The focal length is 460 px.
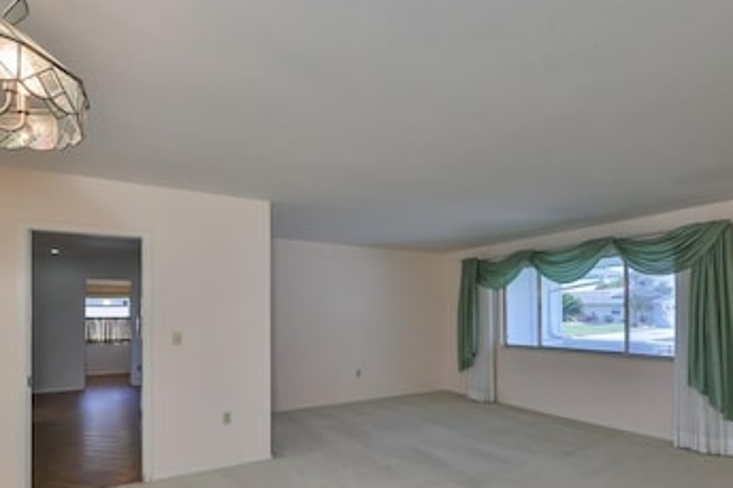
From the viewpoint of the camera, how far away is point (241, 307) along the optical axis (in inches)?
156

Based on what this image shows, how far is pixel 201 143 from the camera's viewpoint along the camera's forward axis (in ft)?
9.21

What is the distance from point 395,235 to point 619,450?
334cm

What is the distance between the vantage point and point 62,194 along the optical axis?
3.30m

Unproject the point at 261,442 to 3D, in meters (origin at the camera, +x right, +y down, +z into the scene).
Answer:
(-0.96, 1.80, 3.88)

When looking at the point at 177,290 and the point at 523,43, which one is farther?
the point at 177,290

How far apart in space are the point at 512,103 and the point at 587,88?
0.31m

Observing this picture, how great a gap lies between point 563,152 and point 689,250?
7.76ft

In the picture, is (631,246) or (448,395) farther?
(448,395)

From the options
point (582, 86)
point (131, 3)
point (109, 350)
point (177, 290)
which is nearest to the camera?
point (131, 3)

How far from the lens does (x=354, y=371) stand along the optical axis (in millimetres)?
6577

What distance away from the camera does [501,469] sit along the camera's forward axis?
3690mm

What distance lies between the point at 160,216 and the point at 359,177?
5.31ft

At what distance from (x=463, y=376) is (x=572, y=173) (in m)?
4.30

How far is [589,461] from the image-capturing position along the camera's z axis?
394 centimetres

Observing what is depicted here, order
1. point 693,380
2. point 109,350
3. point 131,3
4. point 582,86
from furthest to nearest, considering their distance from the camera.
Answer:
point 109,350
point 693,380
point 582,86
point 131,3

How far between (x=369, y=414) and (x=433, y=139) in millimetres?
3984

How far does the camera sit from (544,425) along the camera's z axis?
203 inches

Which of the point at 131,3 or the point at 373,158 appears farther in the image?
the point at 373,158

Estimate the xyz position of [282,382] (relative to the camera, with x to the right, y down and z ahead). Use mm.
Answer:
(-1154, 1906, 5956)

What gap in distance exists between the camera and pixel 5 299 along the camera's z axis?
2.98 metres

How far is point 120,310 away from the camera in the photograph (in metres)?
10.3

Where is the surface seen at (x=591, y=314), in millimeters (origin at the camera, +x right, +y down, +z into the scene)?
(2706, 924, 5763)
